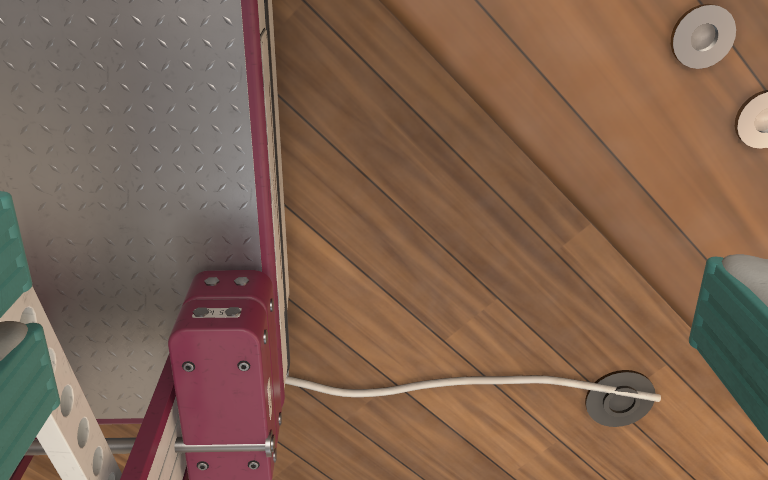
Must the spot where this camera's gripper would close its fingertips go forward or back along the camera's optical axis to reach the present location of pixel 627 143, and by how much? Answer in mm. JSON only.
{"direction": "forward", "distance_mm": 314}

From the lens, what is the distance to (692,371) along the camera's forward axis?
147.7cm

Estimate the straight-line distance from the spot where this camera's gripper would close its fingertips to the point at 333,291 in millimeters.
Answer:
1236

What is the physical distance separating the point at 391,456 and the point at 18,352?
1.503m

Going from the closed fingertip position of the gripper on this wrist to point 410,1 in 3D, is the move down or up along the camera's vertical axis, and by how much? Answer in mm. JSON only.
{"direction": "up", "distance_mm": 145}

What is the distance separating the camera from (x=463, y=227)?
130.9cm

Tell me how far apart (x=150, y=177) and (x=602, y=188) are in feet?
2.310

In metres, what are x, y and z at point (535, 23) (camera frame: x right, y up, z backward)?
(0.087, 0.124, -0.411)

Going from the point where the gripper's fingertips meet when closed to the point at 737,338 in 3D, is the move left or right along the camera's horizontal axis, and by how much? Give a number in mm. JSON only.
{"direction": "right", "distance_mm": 61}

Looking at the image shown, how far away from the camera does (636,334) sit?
143.0 cm

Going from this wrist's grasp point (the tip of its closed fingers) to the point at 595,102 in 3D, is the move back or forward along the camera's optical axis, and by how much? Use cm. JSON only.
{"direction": "forward", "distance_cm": 30.2}

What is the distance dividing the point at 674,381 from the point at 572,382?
21.9 centimetres

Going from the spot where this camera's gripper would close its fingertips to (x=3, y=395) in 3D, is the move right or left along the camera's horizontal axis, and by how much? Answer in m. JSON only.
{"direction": "left", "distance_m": 0.060}

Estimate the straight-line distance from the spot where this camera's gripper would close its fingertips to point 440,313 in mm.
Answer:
1272

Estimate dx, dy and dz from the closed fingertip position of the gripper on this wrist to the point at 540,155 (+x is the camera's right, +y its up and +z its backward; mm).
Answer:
(100, 64, -317)

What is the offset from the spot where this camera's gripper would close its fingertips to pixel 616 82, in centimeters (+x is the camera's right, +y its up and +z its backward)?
(14.1, 10.5, -29.6)

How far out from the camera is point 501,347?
4.705 ft

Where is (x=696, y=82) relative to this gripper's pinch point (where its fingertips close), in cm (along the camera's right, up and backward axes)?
(18.9, 10.5, -29.8)

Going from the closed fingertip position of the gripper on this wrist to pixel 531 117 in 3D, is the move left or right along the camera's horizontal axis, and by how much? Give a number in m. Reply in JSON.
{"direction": "right", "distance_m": 0.092}

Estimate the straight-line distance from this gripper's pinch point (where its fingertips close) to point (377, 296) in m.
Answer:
1.242
